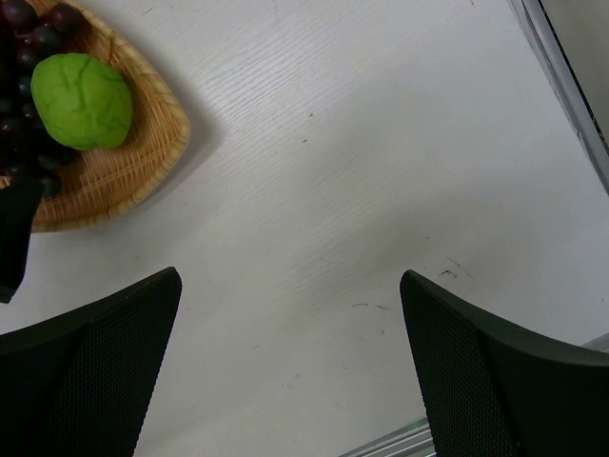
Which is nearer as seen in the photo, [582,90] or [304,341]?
[582,90]

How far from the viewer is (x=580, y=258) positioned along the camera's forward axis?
1.069 feet

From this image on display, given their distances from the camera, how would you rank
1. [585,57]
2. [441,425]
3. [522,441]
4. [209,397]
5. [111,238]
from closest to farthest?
[522,441], [441,425], [585,57], [111,238], [209,397]

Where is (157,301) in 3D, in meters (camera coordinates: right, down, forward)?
(-0.051, 0.023, 0.129)

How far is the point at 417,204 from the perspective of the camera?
12.93 inches

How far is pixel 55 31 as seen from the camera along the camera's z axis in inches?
10.91

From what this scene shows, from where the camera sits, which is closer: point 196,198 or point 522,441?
point 522,441

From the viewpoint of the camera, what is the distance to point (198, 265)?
14.33 inches

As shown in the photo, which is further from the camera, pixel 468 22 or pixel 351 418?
pixel 351 418

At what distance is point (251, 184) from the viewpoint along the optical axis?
33.9cm

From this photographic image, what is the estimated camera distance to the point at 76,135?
277mm

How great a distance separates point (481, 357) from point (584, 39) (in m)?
0.303

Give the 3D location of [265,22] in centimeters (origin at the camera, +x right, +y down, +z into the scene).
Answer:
(-3.3, -17.4, 30.5)

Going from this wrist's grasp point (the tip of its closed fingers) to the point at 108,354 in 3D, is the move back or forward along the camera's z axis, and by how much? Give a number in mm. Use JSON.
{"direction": "back", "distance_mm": 51}

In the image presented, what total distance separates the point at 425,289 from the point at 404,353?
272 millimetres

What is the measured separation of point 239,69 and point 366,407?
349 millimetres

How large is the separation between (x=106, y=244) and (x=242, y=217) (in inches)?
5.65

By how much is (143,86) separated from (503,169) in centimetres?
31.0

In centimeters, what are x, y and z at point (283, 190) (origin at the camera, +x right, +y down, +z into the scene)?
(-2.0, -3.9, 33.7)

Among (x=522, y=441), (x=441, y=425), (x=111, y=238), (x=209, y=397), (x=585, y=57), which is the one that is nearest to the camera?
(x=522, y=441)

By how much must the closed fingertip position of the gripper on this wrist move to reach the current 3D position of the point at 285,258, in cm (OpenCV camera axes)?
(-1.1, 0.6, 20.3)

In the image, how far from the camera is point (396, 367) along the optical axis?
1.211ft

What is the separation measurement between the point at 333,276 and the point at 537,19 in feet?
0.872

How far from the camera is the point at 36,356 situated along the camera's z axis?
0.073 metres

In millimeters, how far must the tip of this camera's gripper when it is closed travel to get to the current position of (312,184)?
194

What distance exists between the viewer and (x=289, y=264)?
1.161 ft

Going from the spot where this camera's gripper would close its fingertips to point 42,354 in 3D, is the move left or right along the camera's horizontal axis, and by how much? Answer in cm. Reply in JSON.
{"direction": "left", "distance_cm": 4.6}
